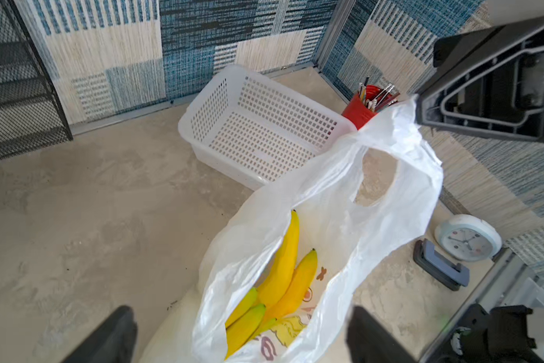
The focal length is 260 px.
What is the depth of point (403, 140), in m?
0.15
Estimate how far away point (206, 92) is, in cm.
58.3
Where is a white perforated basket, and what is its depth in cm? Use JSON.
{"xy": [254, 128], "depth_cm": 70.1}
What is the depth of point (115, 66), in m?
0.56
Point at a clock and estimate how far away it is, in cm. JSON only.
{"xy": [468, 238], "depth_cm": 58.4}
